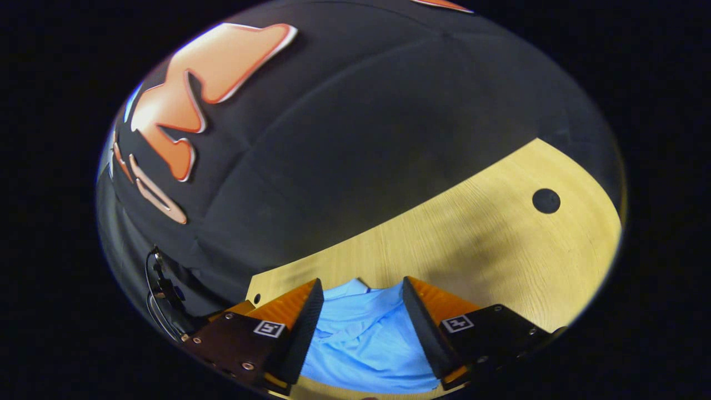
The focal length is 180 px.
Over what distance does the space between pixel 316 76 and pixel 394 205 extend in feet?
0.890

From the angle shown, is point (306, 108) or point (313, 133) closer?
point (306, 108)

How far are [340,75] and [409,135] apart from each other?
0.125 m

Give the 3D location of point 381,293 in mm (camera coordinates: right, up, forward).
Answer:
(39, -160, 249)

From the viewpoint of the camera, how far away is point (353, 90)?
165 mm

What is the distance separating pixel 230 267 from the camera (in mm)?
534

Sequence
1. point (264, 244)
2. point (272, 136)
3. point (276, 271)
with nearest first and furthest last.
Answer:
point (272, 136) → point (264, 244) → point (276, 271)

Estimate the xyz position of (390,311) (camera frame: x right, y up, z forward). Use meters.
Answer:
(0.049, -0.177, 0.212)

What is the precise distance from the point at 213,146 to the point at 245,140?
66 millimetres

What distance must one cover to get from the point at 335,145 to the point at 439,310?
0.228 m

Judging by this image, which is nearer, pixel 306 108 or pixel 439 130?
pixel 306 108

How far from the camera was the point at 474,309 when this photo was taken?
68 mm

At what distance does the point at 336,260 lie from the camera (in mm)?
381

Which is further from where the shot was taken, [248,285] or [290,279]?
[248,285]

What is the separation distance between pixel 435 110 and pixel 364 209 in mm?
226

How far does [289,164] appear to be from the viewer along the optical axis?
0.786 feet

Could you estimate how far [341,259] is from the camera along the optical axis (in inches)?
14.69

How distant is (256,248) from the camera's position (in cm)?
43.2

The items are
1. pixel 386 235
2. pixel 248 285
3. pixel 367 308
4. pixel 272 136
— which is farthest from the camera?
pixel 248 285

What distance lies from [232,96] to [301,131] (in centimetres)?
12.0

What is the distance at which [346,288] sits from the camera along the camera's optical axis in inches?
11.27

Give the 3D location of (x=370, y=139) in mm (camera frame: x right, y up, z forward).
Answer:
(18, 96, 219)

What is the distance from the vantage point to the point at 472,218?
0.240 metres
